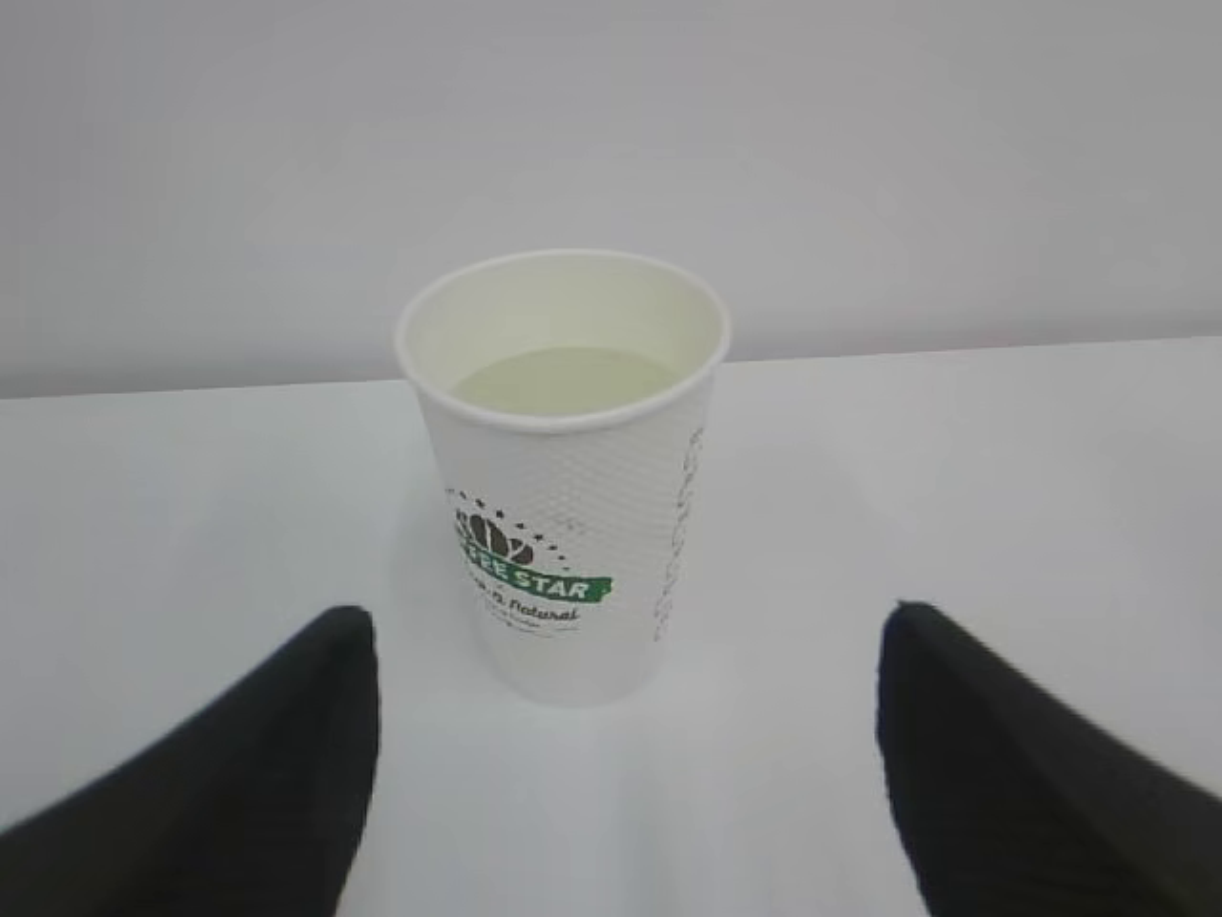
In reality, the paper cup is 7 cm wide.
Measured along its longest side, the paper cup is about 12 cm.
